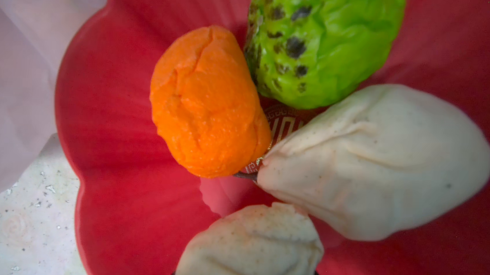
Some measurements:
If a box is put right beside the orange fruit seen at (208,105) on its right-hand side in the picture, is it horizontally closer to the cream fruit seen at (380,160) than the orange fruit seen at (208,105) is? Format: JSON
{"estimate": "yes"}
If a person described the cream fruit seen at (380,160) as being to the left of the orange fruit seen at (208,105) here, did they get it right? Format: JSON
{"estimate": "no"}
Would you need to add to the red dish seen at (120,142)'s x-coordinate to reach the centre's x? Format: JSON
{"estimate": "yes"}
Suppose a haze effect is added that grows stronger toward the top of the picture; which of the green fruit seen at (325,45) or the cream fruit seen at (380,160) looks hazier? Format: JSON
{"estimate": "the green fruit"}
Turn this picture through a half turn: is the red dish seen at (120,142) then on the left or right of it? Format: JSON
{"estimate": "right"}
